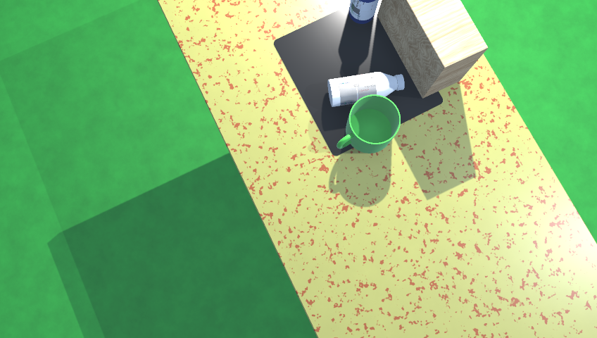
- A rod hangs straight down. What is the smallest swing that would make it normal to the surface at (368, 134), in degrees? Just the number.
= 0
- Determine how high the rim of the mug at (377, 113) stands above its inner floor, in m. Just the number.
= 0.074
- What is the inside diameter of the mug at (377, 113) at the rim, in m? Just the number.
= 0.090
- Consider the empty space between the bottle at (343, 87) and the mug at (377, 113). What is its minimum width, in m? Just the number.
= 0.006
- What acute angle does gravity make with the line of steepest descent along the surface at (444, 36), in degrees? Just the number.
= 90
